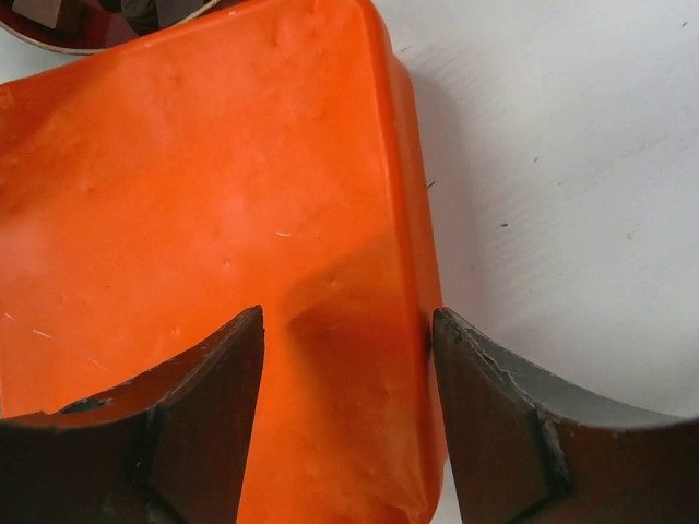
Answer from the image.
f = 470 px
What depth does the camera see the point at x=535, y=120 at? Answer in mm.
183
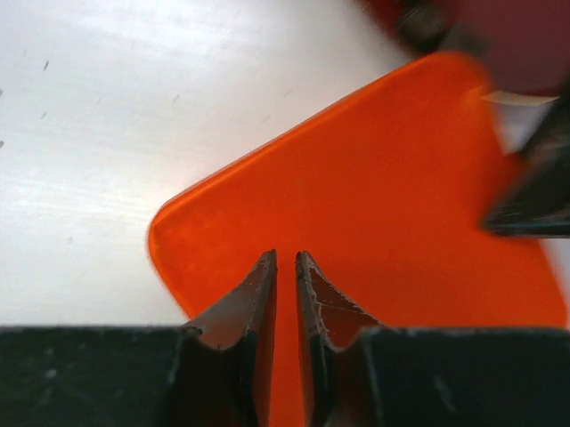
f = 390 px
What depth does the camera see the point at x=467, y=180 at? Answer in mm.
195
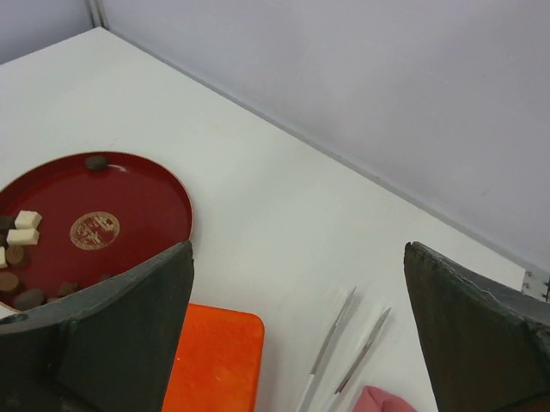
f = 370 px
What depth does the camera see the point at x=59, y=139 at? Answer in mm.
711
